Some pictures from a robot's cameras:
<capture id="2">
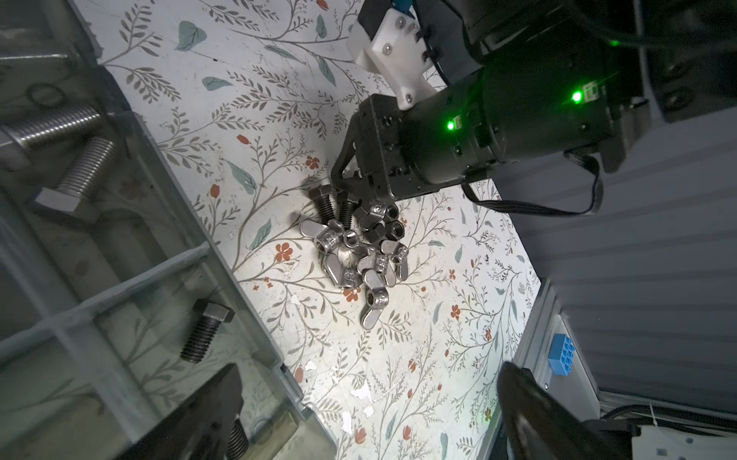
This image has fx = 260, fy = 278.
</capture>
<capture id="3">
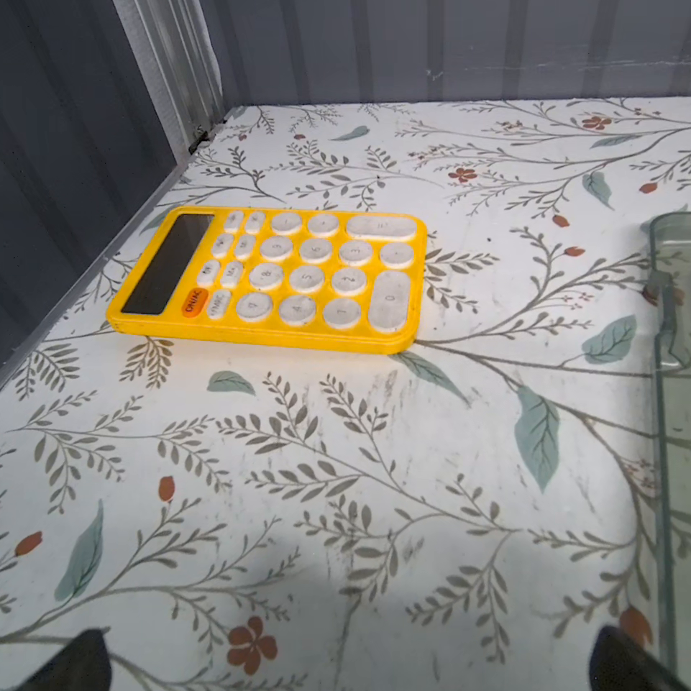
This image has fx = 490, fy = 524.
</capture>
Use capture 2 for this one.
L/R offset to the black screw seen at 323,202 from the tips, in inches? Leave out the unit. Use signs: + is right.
-1.5
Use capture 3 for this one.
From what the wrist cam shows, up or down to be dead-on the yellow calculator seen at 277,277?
up
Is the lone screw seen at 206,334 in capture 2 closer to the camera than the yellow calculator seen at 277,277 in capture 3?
yes
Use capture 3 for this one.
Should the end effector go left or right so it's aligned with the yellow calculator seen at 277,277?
left
